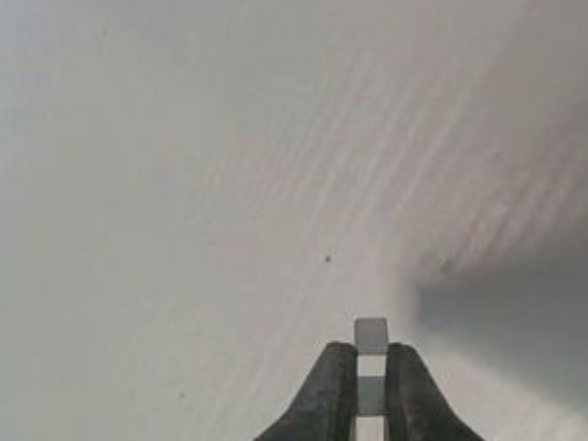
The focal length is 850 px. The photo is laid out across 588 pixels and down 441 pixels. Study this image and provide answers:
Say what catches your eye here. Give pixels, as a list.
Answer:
- staples (370, 333)

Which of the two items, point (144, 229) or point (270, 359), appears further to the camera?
point (144, 229)

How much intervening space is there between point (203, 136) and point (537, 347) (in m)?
0.086

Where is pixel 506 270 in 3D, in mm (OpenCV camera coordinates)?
(37, 9, 142)

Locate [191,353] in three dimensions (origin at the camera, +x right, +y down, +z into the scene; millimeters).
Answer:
(-25, 33, 211)

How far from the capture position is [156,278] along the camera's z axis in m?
0.214

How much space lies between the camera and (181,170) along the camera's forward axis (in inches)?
7.69

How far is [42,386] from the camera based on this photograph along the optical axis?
0.272 m

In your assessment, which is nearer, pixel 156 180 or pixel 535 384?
pixel 535 384

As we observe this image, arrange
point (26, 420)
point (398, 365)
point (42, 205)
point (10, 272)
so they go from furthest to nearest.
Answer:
point (26, 420)
point (10, 272)
point (42, 205)
point (398, 365)

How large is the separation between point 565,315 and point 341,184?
50mm

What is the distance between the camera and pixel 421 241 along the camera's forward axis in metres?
0.153

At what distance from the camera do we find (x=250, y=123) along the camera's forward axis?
0.578 feet

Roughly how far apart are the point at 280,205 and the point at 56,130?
3.12 inches

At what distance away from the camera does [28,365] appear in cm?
27.3

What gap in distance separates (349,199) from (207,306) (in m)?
0.056

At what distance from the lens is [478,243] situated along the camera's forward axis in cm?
14.4

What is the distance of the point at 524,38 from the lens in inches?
5.07
